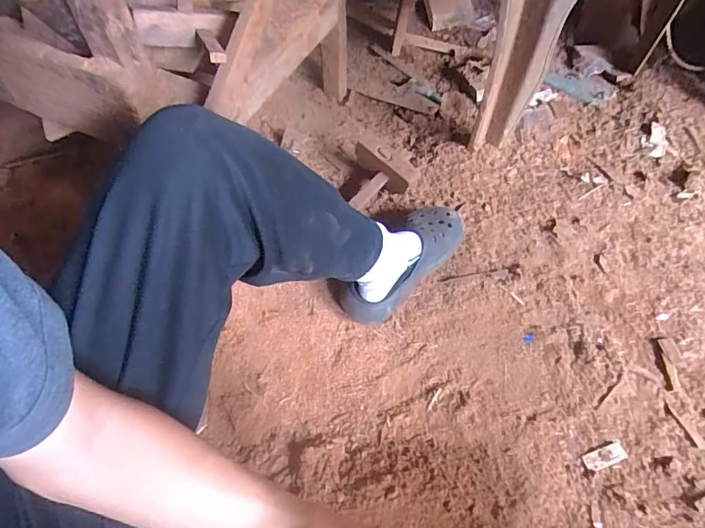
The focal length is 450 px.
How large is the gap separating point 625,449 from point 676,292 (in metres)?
0.304

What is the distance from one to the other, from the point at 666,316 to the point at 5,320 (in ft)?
2.898

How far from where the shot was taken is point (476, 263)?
78.9 centimetres

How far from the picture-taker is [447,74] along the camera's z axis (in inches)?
42.43

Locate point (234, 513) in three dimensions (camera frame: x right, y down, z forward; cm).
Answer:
(-9.0, 19.1, 34.2)

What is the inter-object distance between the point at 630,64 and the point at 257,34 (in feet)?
3.058

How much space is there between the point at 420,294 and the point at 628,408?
1.157ft

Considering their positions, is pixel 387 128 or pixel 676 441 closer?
pixel 676 441

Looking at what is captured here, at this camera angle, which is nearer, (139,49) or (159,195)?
(159,195)

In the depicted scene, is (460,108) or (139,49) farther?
(460,108)

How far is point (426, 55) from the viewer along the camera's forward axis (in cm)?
117.8

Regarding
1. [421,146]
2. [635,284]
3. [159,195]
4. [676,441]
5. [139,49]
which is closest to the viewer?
[159,195]

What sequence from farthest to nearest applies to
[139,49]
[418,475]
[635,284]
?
[635,284] → [418,475] → [139,49]

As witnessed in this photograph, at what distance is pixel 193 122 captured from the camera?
0.348m

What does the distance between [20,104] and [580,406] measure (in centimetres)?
90.0

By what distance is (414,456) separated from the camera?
60.6 cm

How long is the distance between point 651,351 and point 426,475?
1.430 feet

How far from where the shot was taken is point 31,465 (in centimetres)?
27.1

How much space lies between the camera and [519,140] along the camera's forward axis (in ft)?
3.107

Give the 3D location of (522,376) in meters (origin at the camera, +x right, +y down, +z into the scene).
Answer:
(0.262, 0.173, 0.688)

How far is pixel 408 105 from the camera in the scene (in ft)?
3.420

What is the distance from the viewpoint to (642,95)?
1.023 metres

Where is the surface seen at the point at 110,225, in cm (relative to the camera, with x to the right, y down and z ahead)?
(-18.8, -3.0, 34.7)
